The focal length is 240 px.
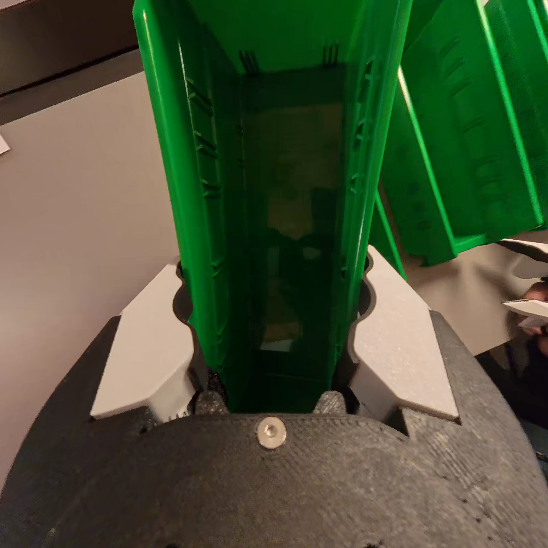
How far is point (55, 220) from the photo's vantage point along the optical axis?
0.321m

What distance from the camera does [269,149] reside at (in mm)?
183

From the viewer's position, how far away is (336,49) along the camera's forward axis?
147 mm

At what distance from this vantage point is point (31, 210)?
31.8 cm

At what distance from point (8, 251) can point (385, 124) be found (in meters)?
0.464

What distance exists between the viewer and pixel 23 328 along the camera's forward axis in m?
0.326

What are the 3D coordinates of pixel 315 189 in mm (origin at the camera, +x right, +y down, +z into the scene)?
(33, -66, 185)

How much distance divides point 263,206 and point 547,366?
0.533 metres

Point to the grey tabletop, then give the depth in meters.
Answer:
[64, 204], 0.320 meters

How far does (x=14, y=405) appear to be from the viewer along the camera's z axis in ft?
1.085

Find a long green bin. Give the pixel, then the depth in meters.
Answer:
(233,143), 0.171 meters

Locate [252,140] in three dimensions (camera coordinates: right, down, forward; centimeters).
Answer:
(-1.7, -10.4, 18.4)

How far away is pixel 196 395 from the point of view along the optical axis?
74 mm

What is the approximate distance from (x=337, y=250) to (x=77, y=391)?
0.164 metres

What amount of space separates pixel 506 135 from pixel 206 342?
1.217ft

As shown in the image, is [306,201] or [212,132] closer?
[212,132]

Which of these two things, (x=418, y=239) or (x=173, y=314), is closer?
(x=173, y=314)

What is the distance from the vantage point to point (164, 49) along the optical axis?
0.105 m

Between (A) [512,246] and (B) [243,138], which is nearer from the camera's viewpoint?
(B) [243,138]
